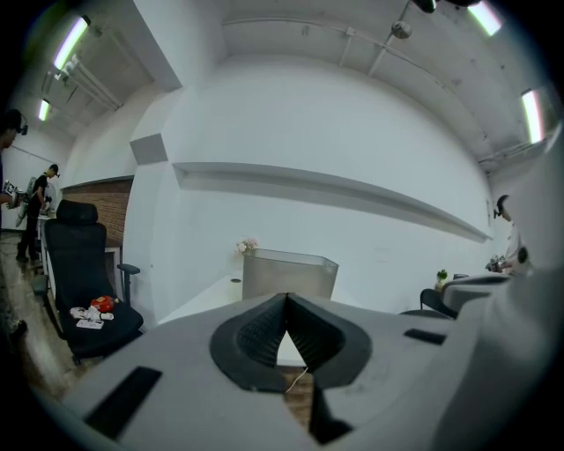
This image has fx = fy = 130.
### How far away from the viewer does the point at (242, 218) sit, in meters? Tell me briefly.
The point at (242, 218) sits 0.873 m from the camera.

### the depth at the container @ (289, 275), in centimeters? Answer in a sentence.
In this image, the depth of the container @ (289, 275) is roughly 43.1 cm.

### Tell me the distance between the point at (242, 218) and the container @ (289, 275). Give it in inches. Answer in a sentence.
The straight-line distance between the point at (242, 218) and the container @ (289, 275) is 22.5 in.

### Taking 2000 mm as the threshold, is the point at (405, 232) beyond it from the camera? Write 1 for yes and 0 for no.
0

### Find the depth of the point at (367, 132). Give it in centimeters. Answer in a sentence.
Seen from the camera, the point at (367, 132) lies at a depth of 78.5 cm.

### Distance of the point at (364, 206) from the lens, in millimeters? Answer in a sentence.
From the lens, the point at (364, 206) is about 897 mm away.

